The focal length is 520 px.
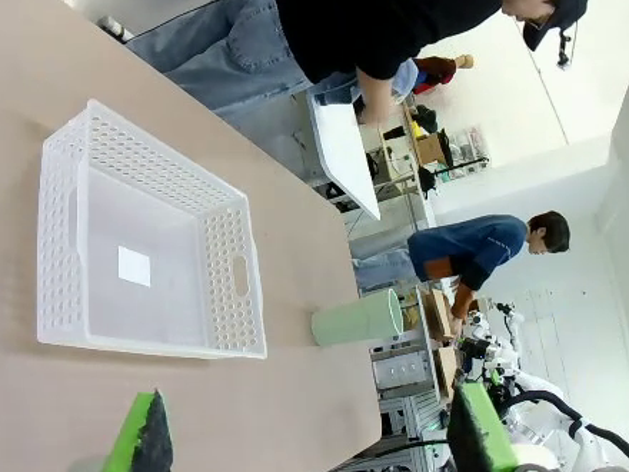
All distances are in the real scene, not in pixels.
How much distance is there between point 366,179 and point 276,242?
1.066 m

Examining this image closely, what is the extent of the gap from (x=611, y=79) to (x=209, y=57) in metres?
3.844

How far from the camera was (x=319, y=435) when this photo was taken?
2.760ft

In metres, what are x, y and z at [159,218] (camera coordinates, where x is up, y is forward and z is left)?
(0.021, 0.593, 0.183)

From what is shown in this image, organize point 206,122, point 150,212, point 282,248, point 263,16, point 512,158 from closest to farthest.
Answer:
point 150,212, point 206,122, point 282,248, point 263,16, point 512,158

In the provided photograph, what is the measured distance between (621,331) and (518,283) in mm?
1180

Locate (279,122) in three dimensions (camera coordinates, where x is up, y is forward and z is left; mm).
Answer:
(450, 2013, 137)

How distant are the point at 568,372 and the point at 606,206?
165.3 centimetres

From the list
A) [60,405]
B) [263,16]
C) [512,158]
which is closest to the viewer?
[60,405]

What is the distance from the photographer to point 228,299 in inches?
24.77

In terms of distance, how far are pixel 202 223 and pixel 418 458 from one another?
234.8 cm

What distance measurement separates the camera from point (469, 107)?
174.80 inches

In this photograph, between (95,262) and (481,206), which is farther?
(481,206)

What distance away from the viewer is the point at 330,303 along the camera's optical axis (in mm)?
1064

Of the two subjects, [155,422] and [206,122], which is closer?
[155,422]

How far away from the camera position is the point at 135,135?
18.38 inches

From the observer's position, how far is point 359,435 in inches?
40.52

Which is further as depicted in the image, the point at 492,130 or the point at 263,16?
the point at 492,130

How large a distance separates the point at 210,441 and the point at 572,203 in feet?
15.805

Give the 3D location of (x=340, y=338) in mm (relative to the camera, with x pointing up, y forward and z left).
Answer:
(-190, 951, -50)

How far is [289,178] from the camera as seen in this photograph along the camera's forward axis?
3.366 ft

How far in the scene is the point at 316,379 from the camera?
89.7cm

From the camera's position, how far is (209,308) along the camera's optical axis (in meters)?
0.632
